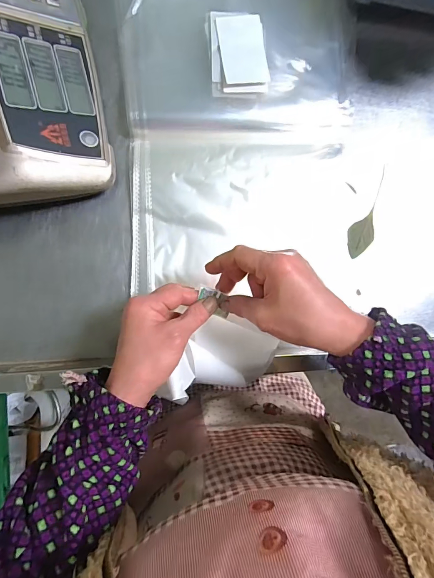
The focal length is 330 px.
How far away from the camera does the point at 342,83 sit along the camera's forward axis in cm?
44.2

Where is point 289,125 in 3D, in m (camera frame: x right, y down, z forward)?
(0.092, -0.207, 0.423)

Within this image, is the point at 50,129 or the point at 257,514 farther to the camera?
the point at 50,129

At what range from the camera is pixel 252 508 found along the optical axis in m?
0.22

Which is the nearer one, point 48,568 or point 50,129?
point 48,568

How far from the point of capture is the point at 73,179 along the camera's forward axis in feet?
1.16

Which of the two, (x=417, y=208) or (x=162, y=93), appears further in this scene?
(x=417, y=208)

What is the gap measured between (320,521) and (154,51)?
492 mm

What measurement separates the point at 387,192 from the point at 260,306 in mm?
298

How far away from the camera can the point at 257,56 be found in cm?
41.4

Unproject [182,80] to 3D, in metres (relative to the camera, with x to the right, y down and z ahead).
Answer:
(-0.042, -0.254, 0.405)

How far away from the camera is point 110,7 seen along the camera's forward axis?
1.331 ft

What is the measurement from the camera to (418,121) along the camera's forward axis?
472mm

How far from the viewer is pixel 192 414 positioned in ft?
1.54

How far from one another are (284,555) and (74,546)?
0.16m

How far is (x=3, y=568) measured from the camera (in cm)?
22.8

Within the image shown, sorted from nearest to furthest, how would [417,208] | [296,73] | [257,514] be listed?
1. [257,514]
2. [296,73]
3. [417,208]

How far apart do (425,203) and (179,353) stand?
40.9cm

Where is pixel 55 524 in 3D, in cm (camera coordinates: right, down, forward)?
(-12.4, 18.1, 25.1)

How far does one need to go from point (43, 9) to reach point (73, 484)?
0.46 meters

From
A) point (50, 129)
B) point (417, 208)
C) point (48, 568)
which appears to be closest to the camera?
point (48, 568)

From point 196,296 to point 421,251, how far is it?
340mm

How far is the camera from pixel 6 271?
15.28 inches
